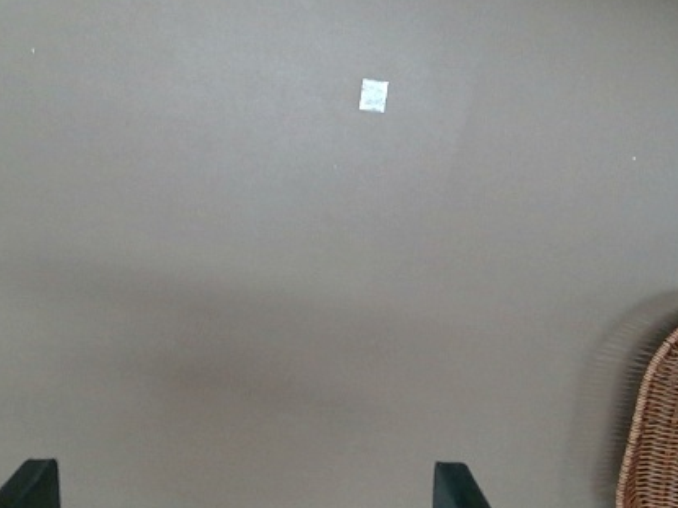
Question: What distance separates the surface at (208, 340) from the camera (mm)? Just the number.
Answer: 604

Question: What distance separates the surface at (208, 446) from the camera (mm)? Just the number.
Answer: 620

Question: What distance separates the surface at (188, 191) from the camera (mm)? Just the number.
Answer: 581

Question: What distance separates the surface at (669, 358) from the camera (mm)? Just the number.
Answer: 658

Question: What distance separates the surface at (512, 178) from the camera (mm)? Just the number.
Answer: 615

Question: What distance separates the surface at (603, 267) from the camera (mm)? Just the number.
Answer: 640

